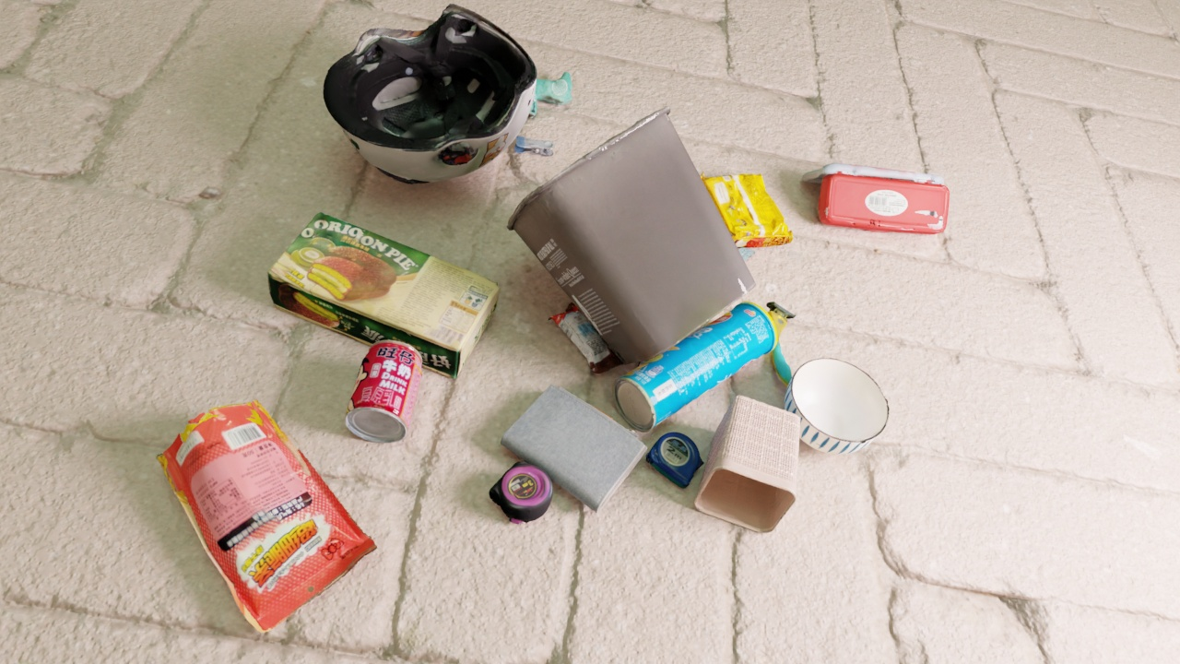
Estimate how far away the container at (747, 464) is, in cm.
91.9
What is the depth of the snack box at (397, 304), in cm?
98.4
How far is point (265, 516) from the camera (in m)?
0.771
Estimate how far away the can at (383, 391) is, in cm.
90.2
